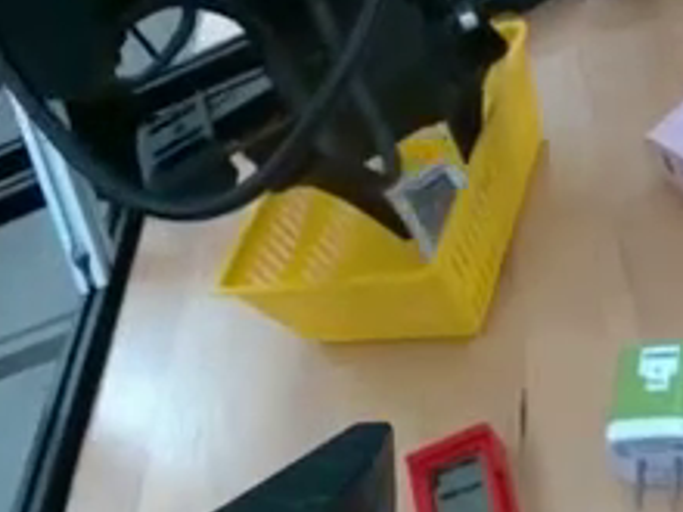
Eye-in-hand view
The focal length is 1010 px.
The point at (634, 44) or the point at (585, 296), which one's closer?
The point at (585, 296).
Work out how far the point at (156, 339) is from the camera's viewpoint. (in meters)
0.550 metres.
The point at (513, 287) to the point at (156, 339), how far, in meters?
0.206 metres.
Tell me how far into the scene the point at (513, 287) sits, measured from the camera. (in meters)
0.434 metres.
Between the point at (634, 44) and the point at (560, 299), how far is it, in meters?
0.164 metres.
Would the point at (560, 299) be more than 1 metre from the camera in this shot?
Nope.
